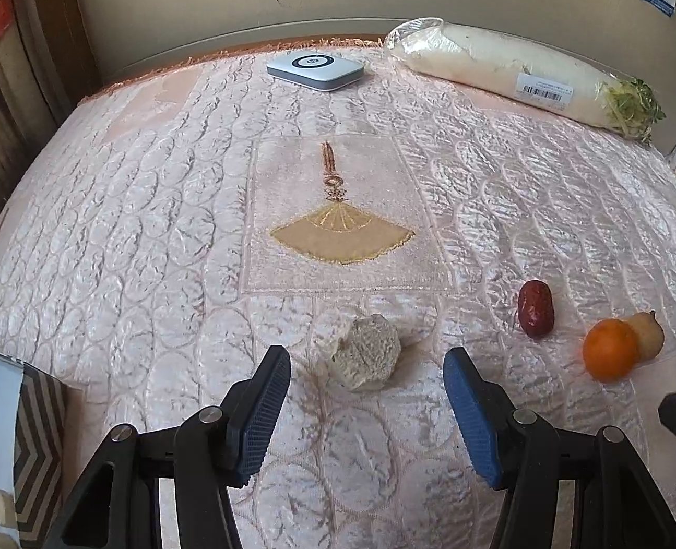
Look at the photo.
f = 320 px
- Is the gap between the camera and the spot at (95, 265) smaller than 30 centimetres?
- Yep.
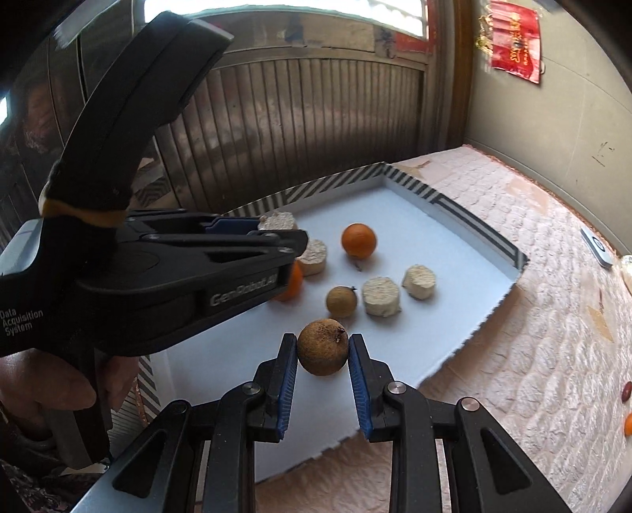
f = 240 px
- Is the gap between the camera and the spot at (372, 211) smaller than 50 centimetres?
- Yep.
